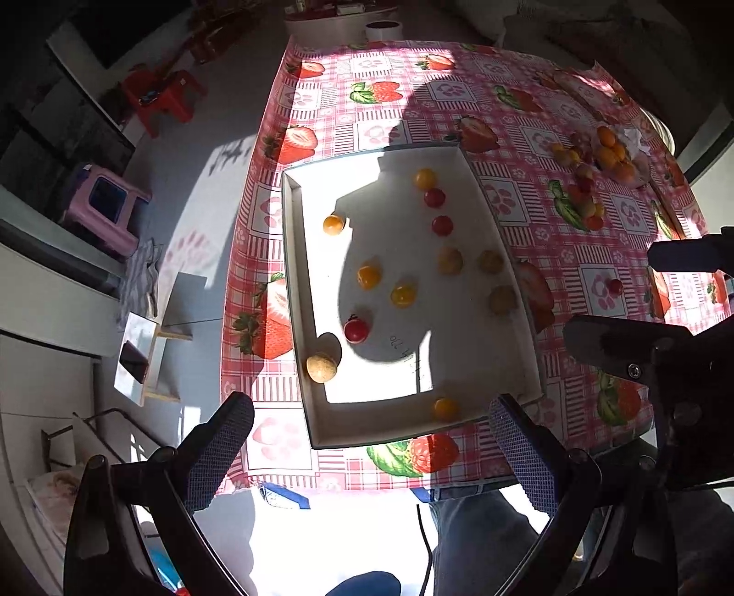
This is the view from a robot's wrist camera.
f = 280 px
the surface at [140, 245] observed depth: 40.0 inches
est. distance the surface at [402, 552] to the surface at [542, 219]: 37.8 inches
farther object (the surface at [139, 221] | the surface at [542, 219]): the surface at [139, 221]
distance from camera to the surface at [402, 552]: 26.0 inches
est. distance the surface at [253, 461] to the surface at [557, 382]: 12.4 inches
